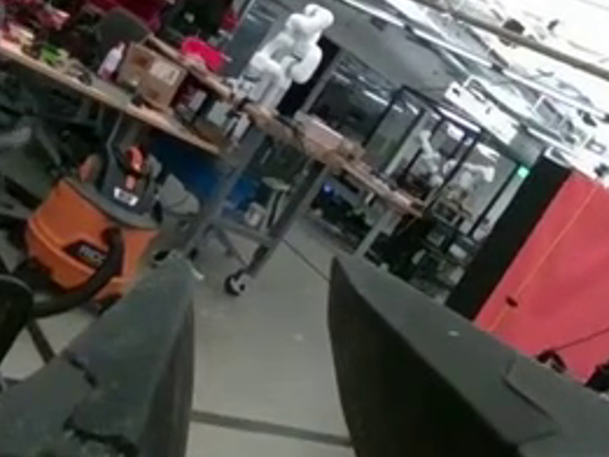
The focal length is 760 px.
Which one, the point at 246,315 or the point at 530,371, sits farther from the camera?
the point at 246,315

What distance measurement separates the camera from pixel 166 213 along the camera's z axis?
3716 millimetres

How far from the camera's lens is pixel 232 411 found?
9.455ft

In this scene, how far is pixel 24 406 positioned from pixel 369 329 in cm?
4.2

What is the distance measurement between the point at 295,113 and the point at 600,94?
2.33 meters

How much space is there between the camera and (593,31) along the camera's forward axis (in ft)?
16.63

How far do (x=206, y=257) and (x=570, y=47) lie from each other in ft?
9.20

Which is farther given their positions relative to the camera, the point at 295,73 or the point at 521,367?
the point at 295,73

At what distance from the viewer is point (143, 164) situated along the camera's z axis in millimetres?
2949

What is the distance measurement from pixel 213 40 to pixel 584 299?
2.48 m

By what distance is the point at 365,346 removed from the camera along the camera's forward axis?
0.09 meters

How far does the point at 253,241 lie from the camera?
4.24m

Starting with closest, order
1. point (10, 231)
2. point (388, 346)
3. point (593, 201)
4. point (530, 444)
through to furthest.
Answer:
point (530, 444), point (388, 346), point (10, 231), point (593, 201)

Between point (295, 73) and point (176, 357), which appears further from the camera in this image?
point (295, 73)

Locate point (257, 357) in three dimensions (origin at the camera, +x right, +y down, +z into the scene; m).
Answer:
(-0.230, 0.584, 3.506)

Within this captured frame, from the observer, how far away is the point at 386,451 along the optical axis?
0.290 feet

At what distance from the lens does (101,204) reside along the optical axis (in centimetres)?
268.4

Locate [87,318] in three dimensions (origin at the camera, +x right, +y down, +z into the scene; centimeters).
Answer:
(-81.8, 33.7, 277.0)

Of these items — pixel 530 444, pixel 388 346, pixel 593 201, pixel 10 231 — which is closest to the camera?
pixel 530 444

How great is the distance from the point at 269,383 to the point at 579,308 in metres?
1.72

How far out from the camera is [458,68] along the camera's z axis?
18.206ft

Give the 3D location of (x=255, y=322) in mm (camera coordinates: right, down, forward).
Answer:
(-268, 475, 3896)

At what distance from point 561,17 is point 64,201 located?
3.77 metres
